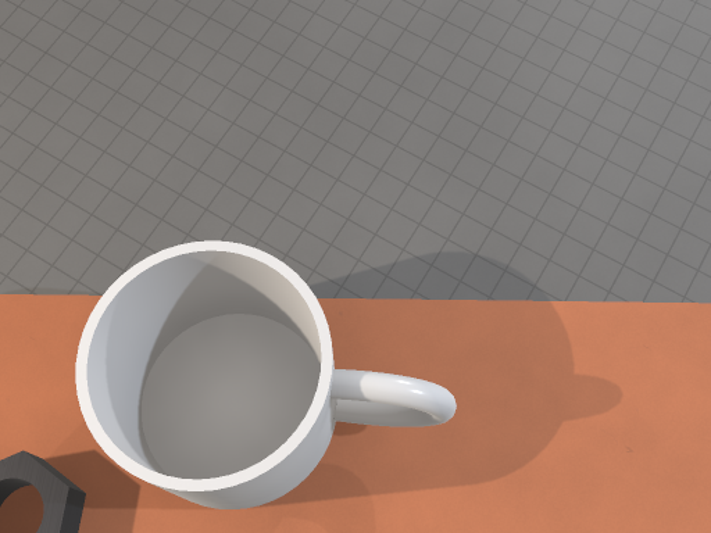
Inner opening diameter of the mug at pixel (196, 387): 7 centimeters
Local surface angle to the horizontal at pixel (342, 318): 0 degrees
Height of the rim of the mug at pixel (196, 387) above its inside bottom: 7 centimeters
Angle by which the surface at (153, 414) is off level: 0 degrees
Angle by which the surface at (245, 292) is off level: 89 degrees
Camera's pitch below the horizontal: 69 degrees
